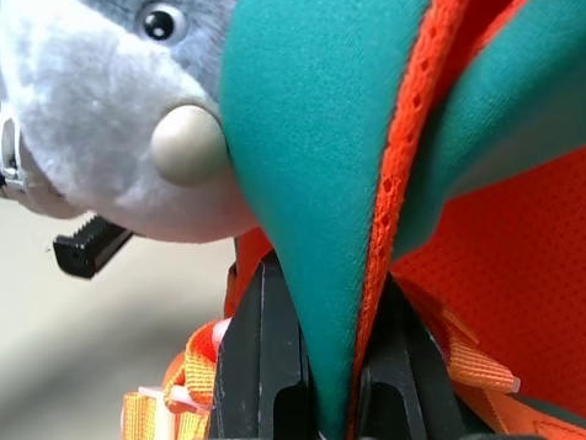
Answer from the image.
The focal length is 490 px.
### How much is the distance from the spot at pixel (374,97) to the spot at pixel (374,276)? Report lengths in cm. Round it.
Roughly 3 cm.

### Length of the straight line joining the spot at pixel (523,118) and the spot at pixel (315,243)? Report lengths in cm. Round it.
Roughly 4 cm.

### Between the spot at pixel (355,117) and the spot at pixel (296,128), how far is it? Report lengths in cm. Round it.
Roughly 1 cm.

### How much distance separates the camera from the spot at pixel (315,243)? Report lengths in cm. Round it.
Roughly 8 cm.

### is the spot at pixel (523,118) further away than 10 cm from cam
No.

